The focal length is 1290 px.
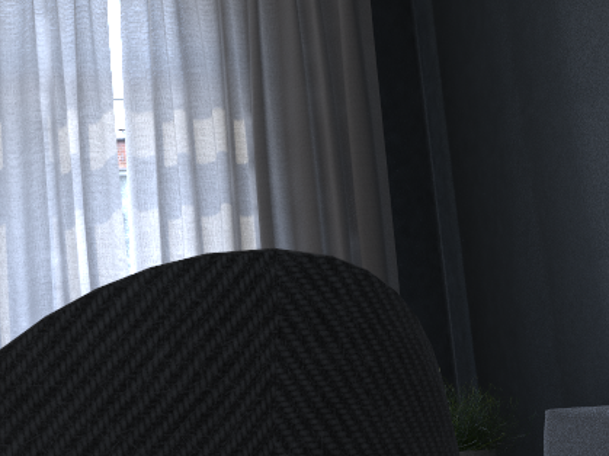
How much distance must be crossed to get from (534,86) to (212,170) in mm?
1158

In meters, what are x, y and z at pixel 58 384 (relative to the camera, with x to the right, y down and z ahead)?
(-0.16, 0.10, 0.85)

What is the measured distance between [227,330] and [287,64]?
3856mm

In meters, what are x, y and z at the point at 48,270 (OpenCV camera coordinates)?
(-0.85, 0.14, 4.26)

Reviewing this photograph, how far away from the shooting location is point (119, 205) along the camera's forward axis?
4430 mm

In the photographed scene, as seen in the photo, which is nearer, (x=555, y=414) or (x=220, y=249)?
(x=555, y=414)

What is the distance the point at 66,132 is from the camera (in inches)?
173

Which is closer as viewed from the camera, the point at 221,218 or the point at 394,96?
the point at 221,218

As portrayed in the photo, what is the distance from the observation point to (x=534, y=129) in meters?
4.03

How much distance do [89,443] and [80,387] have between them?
0.12ft

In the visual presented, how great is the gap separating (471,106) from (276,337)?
146 inches

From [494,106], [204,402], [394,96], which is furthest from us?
[394,96]

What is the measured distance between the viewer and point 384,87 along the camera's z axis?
16.2ft

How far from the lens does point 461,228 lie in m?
4.65

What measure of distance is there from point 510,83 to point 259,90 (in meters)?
0.92

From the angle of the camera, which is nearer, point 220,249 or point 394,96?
point 220,249

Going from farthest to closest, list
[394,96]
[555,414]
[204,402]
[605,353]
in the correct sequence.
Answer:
[394,96]
[605,353]
[555,414]
[204,402]

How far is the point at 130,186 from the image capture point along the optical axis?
446 cm

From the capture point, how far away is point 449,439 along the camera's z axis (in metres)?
1.04

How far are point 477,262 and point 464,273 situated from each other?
0.14 m

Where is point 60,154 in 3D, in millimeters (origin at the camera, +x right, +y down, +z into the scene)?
(-834, -250, 4352)

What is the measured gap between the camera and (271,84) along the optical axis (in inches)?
183

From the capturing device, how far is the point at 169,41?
4.60 meters
